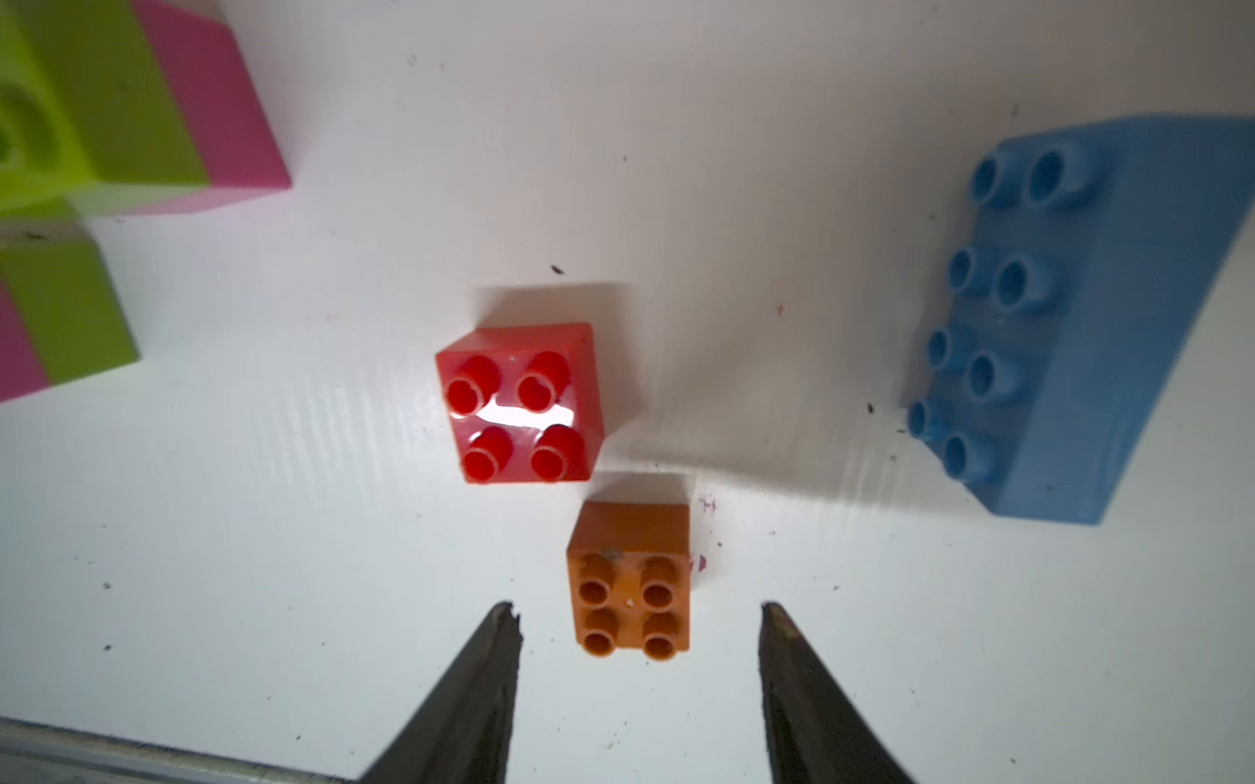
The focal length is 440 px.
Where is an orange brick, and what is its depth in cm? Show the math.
Position in the image: (628, 577)
Edges: (569, 580), (689, 581)
Size in the image = √((689 - 569)² + (581 - 580)²) = 120 px
Physical size ≈ 3.0 cm
Distance from the camera = focal length × physical size / size in the image = 440 × 3.0 / 120 = 11.0 cm
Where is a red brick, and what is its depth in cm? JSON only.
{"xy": [523, 400], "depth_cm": 9.4}
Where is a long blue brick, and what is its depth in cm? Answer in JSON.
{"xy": [1079, 319], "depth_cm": 7.2}
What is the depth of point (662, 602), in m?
0.11
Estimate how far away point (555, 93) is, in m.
0.10
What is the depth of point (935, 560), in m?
0.13
